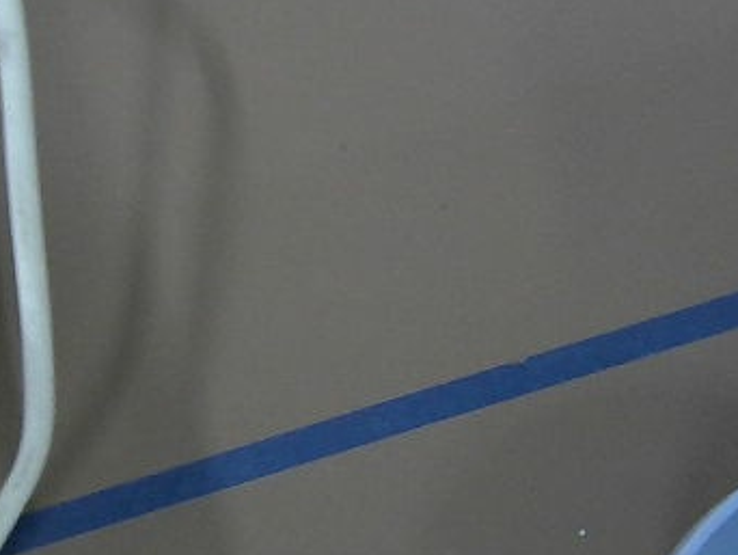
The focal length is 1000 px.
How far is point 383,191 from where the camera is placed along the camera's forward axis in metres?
0.296

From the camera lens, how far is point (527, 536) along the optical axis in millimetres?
281

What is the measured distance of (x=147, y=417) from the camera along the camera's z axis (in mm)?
289

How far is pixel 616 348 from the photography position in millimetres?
287

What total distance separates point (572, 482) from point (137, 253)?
0.141 metres

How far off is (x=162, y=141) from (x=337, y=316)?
75mm

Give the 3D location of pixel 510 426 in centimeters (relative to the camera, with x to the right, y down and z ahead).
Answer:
(4.0, 4.2, 28.5)

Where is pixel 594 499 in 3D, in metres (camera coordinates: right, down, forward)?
(0.063, 0.061, 0.281)

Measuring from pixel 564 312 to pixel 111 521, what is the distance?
0.459 feet

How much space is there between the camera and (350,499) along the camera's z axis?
284 mm

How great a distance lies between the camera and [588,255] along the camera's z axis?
0.291 metres

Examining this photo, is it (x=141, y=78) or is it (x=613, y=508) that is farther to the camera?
(x=141, y=78)

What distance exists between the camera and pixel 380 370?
0.947ft

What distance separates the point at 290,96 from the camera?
0.989 ft

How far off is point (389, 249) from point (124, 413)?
0.089 metres

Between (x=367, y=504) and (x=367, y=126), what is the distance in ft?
0.358

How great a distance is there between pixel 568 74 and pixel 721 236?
0.066m

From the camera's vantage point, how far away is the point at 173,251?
29.6cm

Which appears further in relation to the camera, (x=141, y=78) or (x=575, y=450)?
(x=141, y=78)

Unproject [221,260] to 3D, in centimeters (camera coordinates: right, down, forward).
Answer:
(-4.3, -0.5, 29.5)
